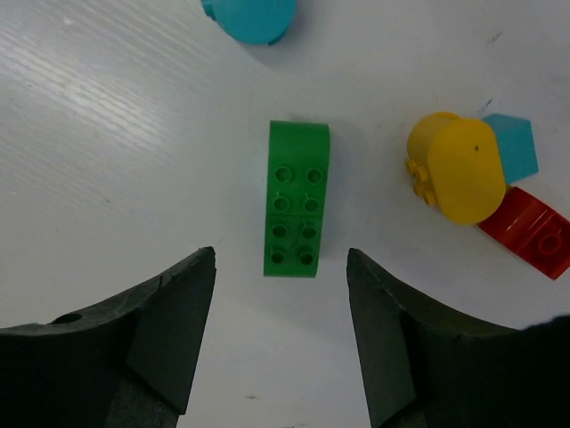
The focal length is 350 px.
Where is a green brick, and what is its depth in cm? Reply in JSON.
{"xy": [299, 146], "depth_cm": 18.3}
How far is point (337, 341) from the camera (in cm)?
27.3
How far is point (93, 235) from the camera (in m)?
0.231
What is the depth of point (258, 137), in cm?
21.2
